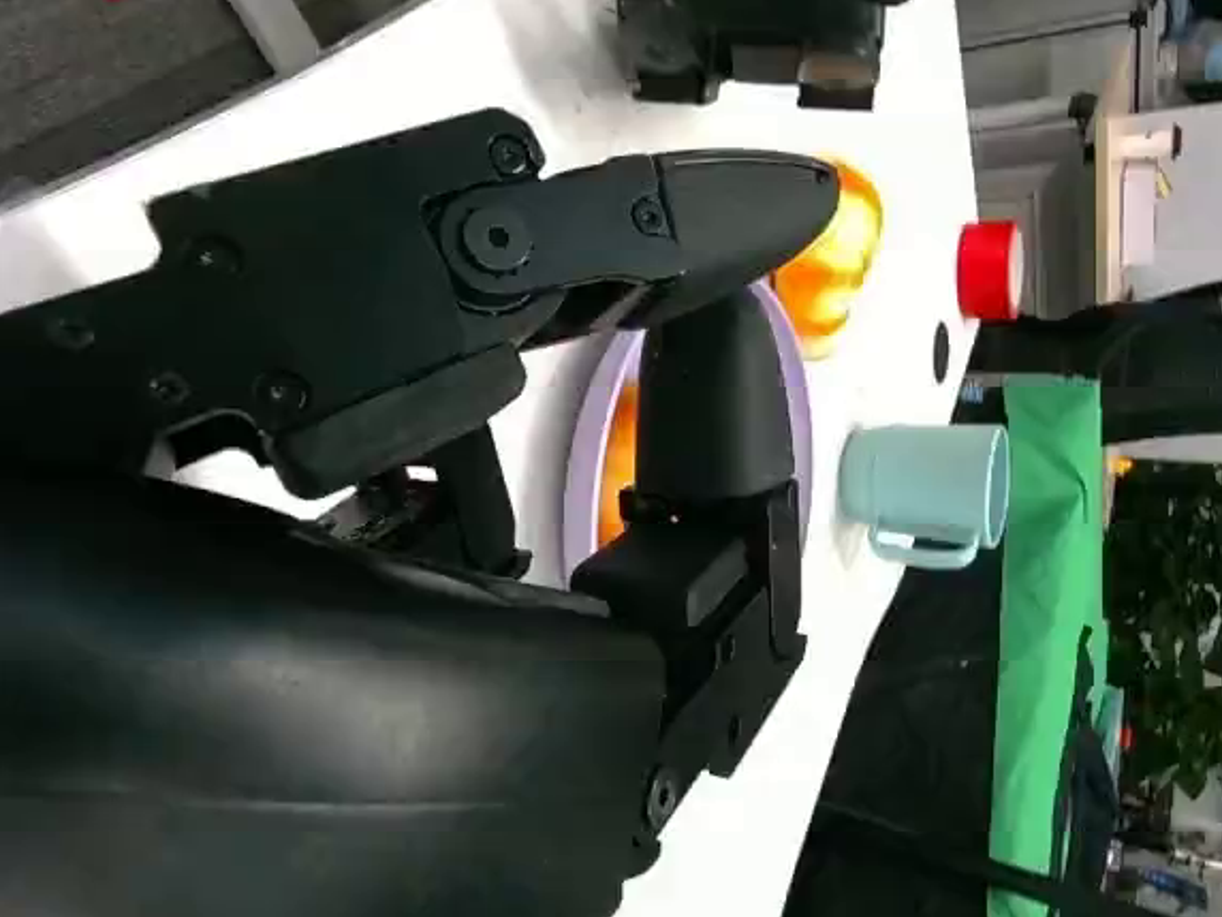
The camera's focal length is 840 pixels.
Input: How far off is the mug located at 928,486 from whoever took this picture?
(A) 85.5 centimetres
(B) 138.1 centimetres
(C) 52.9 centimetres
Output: C
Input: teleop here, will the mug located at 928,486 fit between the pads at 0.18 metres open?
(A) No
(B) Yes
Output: B
